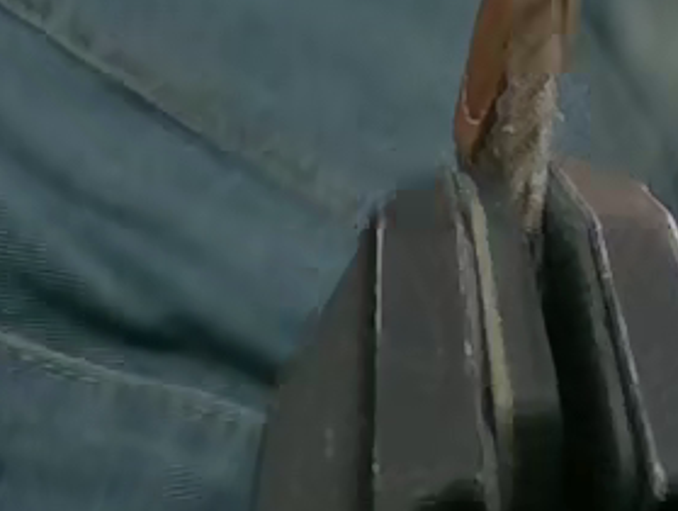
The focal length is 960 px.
Let me know the depth of the surface at (190, 69). (Unit: inches)
9
Camera-to-surface at (501, 302) range? (Unit: inches)
3
If I'm looking through this camera, how far away is the surface at (674, 470)? (Unit: inches)
2
